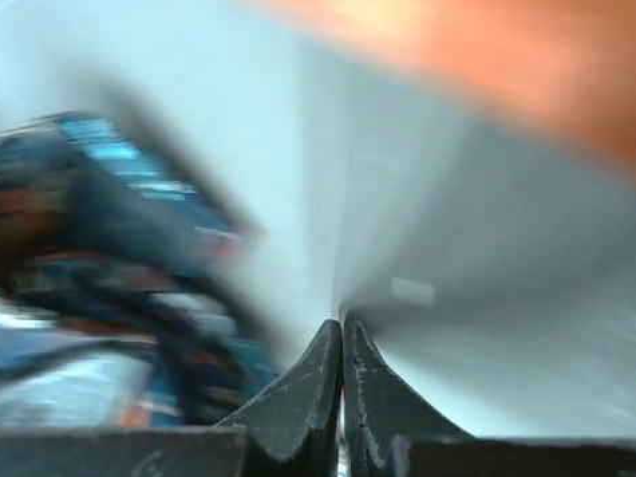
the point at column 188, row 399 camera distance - 7.0 in
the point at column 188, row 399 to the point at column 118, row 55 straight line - 4.2 in
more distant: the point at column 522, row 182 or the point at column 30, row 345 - the point at column 30, row 345
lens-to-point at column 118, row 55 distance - 5.6 in
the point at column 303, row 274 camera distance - 5.9 in
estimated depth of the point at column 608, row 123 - 3.0 in
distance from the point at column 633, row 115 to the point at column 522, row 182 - 0.8 in
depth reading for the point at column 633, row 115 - 2.9 in
